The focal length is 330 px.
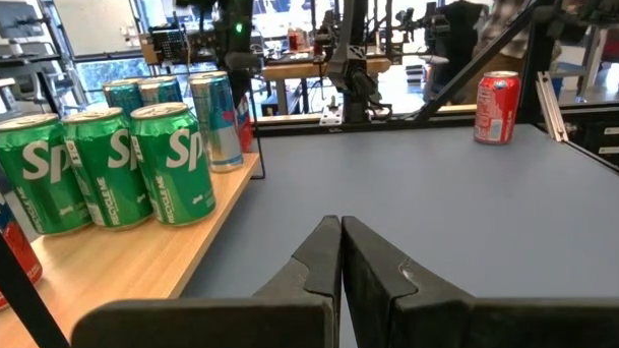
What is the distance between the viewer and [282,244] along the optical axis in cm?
38.9

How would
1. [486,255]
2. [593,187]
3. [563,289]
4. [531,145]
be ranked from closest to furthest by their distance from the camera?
[563,289], [486,255], [593,187], [531,145]

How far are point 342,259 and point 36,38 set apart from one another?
4463 mm

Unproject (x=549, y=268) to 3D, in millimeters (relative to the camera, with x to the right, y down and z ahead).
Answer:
(234, 92, 318)

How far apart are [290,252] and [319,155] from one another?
12.35 inches

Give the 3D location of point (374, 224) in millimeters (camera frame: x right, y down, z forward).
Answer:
(81, 63, 413)

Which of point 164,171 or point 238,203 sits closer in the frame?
point 164,171

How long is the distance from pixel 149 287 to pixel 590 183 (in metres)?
0.57

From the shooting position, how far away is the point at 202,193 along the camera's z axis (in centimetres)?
35.2

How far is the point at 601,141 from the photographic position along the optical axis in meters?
0.78

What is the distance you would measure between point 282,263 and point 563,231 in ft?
1.05

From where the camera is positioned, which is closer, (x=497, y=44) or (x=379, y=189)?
(x=379, y=189)

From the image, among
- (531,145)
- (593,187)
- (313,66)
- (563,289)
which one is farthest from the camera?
(313,66)

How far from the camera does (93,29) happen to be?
3.87 metres

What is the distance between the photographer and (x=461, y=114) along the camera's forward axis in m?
0.78

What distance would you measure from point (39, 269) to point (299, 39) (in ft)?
7.54

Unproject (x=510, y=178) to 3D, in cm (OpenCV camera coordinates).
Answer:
(30.6, 0.7, 49.8)

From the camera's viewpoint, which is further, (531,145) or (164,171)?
(531,145)

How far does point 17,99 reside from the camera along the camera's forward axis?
3.08 metres

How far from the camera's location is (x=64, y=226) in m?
0.34

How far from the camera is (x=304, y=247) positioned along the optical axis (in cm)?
8.1

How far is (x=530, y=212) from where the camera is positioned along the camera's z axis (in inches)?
16.13

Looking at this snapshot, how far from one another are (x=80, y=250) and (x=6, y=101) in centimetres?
368.4
